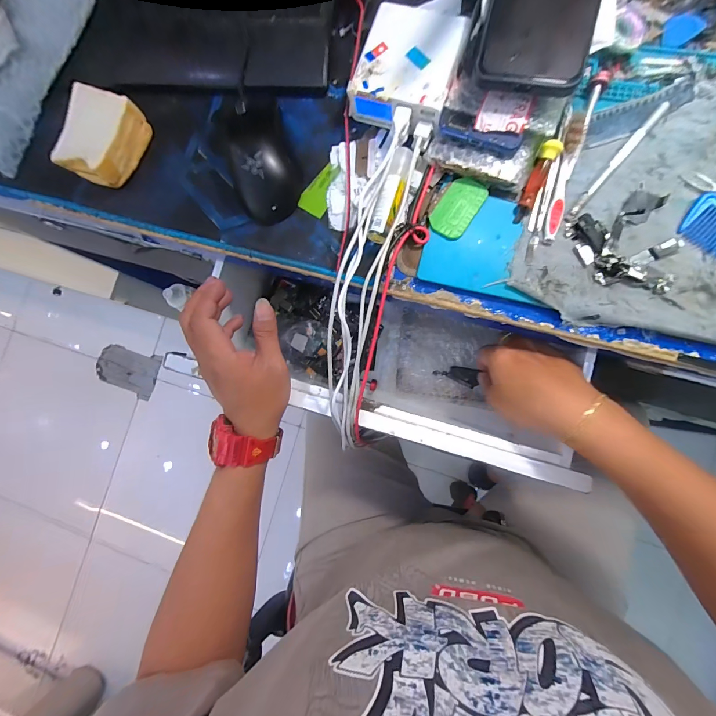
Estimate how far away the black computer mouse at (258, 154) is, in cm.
32.4
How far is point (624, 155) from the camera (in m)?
0.28
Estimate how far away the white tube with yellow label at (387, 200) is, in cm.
30.6
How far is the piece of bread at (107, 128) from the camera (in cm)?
34.3
